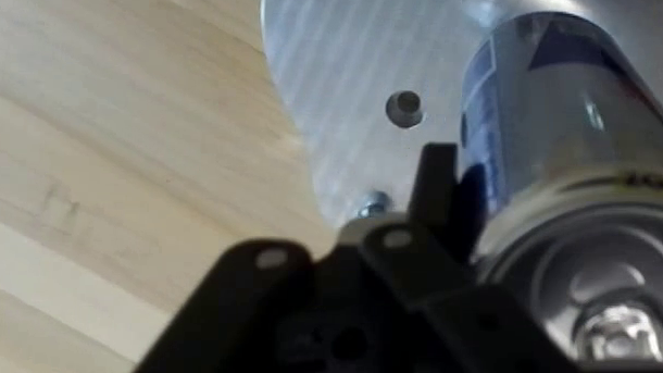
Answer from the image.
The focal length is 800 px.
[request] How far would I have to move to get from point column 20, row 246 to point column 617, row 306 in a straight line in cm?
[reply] 33.1 centimeters
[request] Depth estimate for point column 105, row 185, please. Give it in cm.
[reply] 37.2 centimeters
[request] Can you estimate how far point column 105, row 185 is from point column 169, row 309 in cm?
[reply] 6.6 centimeters
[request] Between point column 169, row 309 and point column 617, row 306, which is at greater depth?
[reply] point column 169, row 309
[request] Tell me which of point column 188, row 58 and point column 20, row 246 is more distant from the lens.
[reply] point column 20, row 246
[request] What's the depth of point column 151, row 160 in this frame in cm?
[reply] 36.2 centimeters
